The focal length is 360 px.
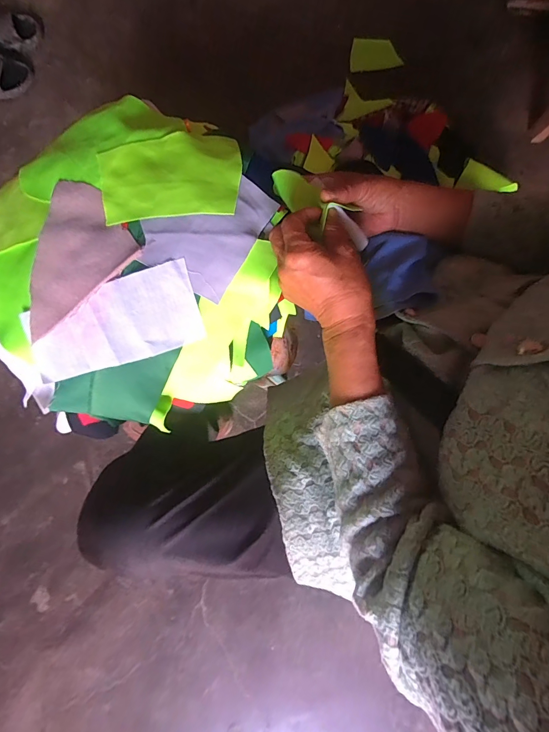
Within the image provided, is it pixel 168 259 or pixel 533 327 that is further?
pixel 168 259

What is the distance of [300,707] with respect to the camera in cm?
79.5

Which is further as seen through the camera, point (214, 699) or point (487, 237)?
point (214, 699)

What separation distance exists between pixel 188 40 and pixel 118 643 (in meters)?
1.602

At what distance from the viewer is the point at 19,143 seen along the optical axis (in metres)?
0.872

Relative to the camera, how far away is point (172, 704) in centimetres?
78.5

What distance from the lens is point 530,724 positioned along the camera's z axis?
0.541ft

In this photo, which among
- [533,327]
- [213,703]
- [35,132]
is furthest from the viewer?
[35,132]

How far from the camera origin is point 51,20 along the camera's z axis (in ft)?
2.963

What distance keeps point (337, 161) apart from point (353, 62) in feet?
1.569

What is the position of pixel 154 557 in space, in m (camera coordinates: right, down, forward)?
(-0.112, 0.171, 0.383)

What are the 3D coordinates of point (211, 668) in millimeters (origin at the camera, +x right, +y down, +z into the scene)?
(-114, 534, 786)

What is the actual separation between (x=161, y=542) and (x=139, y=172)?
364mm

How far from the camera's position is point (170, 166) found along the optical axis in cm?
34.5

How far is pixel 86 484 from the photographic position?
82.7 cm

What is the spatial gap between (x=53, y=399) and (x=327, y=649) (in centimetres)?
72.7

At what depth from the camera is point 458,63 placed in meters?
0.974

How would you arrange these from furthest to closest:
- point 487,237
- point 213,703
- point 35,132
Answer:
point 35,132
point 213,703
point 487,237

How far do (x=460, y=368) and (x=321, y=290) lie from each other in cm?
13.0

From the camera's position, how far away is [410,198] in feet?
1.185

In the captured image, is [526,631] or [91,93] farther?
[91,93]

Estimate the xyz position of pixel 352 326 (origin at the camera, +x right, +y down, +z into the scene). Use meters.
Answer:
(0.067, -0.039, 0.305)

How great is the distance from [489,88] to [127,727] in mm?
1835
